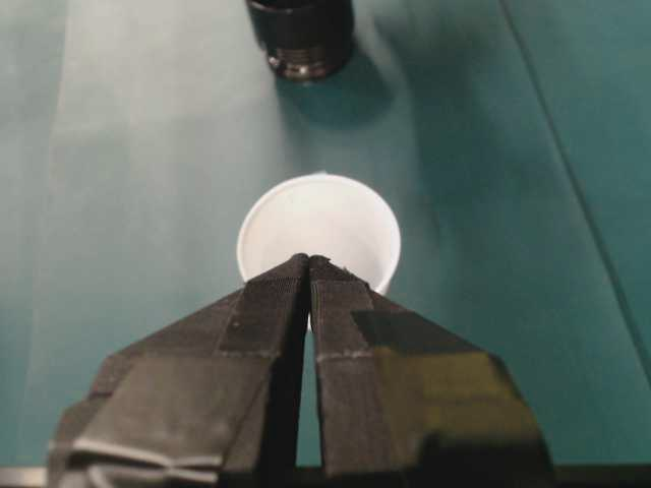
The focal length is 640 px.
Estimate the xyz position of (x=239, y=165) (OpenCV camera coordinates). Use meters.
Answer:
(-0.065, -0.072, 0.421)

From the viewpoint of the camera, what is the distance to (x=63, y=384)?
0.361 m

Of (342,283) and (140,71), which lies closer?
(342,283)

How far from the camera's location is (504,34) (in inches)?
17.58

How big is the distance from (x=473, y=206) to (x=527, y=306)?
7.1 cm

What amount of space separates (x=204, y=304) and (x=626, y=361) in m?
0.235

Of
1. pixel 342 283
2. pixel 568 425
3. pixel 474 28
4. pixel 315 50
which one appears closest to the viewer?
pixel 342 283

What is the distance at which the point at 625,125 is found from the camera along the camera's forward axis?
1.309ft

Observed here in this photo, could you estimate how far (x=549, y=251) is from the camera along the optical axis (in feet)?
1.193

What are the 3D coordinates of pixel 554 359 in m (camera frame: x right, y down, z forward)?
(0.114, 0.045, 0.334)

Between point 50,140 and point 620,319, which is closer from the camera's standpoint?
point 620,319

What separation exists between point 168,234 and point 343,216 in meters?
0.130

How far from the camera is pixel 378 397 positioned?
0.064m

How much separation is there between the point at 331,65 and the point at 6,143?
0.242 m

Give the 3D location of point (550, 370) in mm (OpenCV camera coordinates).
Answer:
(111, 51, 331)

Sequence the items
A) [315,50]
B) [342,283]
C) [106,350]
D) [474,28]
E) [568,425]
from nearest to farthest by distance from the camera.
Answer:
1. [342,283]
2. [568,425]
3. [106,350]
4. [315,50]
5. [474,28]

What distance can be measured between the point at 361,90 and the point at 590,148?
0.510 feet

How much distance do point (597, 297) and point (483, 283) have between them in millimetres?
62

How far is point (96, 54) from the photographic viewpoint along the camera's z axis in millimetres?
491

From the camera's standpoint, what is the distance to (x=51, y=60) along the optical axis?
19.45 inches

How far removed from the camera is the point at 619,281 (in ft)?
1.153

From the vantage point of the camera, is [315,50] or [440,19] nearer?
[315,50]

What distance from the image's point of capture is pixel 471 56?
440 millimetres
